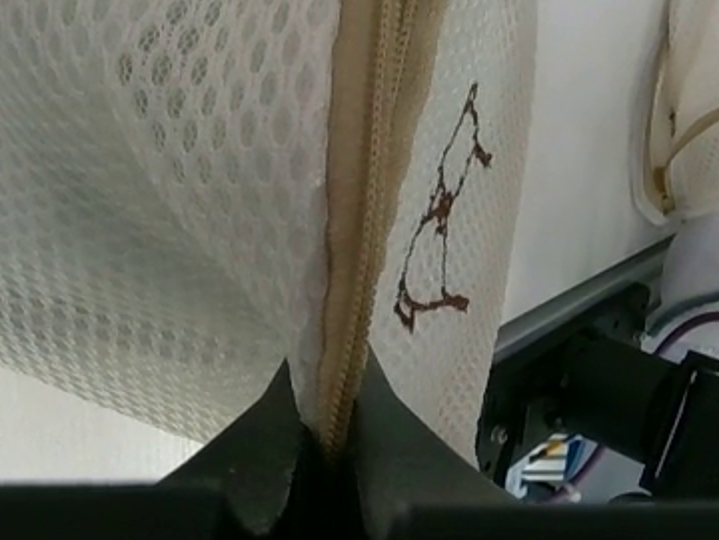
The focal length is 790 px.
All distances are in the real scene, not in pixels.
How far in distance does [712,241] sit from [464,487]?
1.612 feet

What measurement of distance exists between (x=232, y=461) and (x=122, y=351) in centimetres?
8.2

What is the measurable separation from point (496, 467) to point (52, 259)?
34.8 cm

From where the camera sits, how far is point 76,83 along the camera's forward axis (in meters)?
0.125

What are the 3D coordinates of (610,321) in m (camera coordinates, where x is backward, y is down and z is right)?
(-0.514, 0.033, 0.162)

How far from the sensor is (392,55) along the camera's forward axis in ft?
0.343

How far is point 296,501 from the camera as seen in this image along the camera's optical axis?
77mm

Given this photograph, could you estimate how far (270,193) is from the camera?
4.16 inches

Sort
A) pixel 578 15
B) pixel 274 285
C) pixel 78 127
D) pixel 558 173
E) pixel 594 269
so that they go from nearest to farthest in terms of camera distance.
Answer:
1. pixel 274 285
2. pixel 78 127
3. pixel 578 15
4. pixel 558 173
5. pixel 594 269

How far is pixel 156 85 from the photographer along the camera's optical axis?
11.5cm

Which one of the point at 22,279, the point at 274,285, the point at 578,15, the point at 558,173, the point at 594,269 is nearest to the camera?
the point at 274,285

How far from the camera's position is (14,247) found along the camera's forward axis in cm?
15.7

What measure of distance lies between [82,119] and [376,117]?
0.182ft

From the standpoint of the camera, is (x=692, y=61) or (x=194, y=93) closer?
(x=194, y=93)

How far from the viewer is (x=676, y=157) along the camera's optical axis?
1.579 feet

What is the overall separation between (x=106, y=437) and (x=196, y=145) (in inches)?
6.80

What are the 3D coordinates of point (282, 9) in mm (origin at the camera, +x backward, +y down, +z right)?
(-104, -35, -10)

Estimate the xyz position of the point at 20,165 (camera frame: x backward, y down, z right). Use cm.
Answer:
(-14.5, -2.0, -6.4)

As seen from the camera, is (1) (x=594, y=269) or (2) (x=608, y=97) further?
(1) (x=594, y=269)

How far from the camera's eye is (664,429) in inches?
16.58

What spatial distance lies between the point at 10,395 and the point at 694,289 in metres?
0.435

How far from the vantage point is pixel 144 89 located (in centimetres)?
11.6
